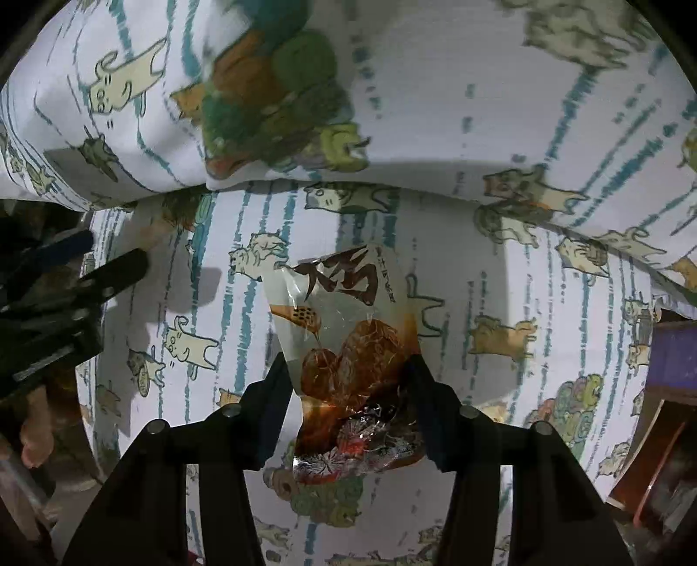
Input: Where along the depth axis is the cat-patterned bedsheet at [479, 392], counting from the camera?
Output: About 11.0 centimetres.
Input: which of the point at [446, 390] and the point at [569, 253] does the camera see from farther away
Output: My answer is the point at [569, 253].
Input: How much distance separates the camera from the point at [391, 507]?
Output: That's 10.7 centimetres.
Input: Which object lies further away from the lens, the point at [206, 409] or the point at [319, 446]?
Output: The point at [206, 409] is deeper.
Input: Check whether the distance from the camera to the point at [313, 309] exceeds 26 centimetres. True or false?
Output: False
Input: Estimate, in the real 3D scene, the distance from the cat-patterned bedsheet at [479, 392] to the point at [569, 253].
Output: Best guess: 9.2 centimetres.
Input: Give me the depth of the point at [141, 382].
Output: The point at [141, 382] sits about 14.0 centimetres away.
